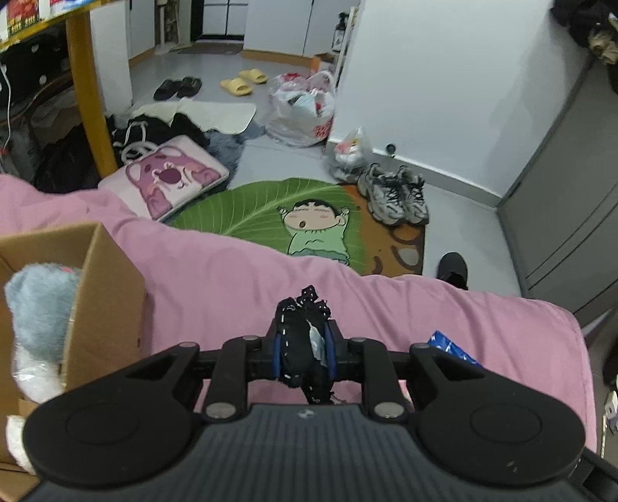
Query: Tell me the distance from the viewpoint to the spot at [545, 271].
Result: about 32.8 inches
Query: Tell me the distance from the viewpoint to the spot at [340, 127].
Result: about 43.0 inches
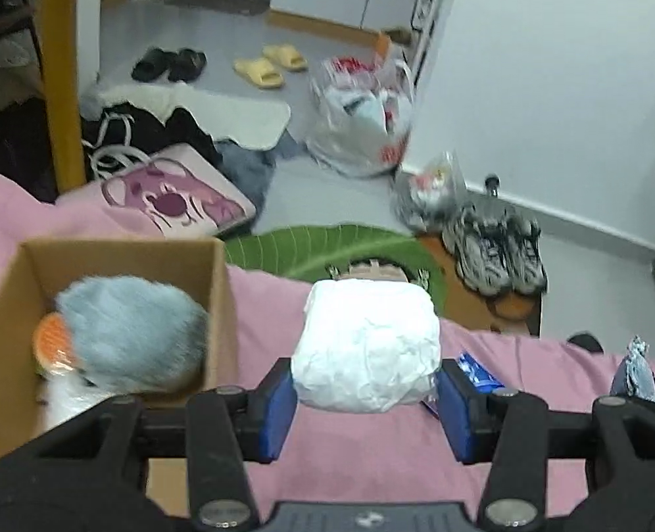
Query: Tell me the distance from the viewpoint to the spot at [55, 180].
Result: about 39.8 inches
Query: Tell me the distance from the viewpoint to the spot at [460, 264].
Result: about 46.2 inches
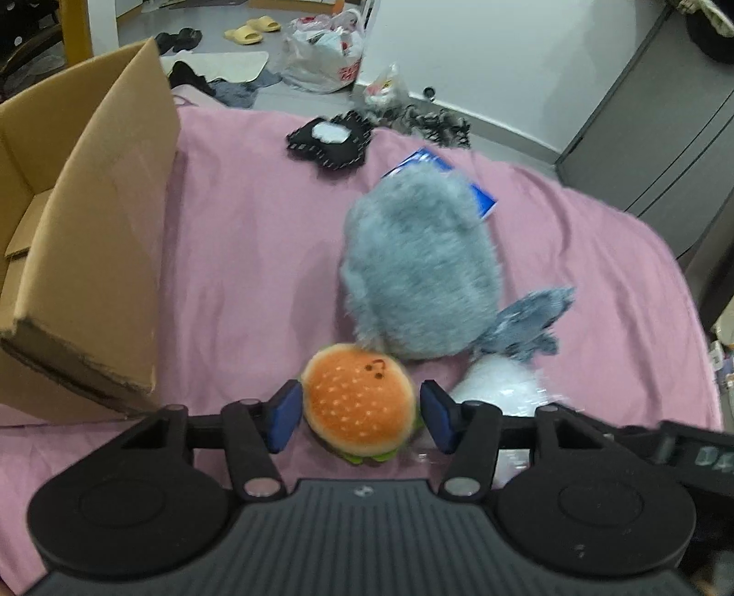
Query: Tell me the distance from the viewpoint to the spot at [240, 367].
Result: about 6.4 inches
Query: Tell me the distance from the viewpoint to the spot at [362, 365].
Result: about 5.4 inches
